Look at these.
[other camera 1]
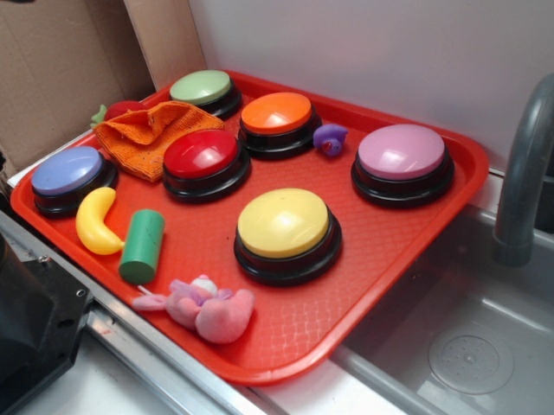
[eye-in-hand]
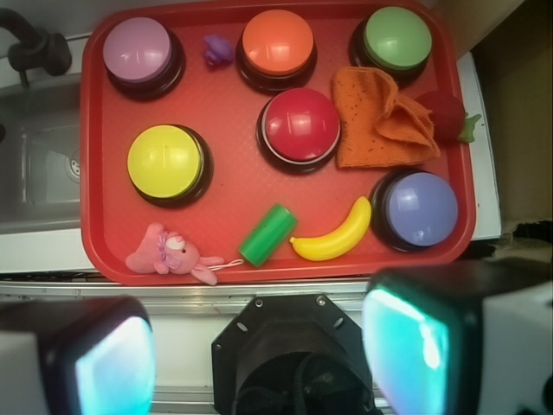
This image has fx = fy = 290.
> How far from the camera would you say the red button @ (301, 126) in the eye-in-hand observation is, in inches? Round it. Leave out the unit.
11
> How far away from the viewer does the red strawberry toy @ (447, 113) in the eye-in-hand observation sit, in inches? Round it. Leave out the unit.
11
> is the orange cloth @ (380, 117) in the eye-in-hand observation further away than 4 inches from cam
Yes
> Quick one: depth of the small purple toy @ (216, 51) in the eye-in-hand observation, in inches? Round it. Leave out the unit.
11
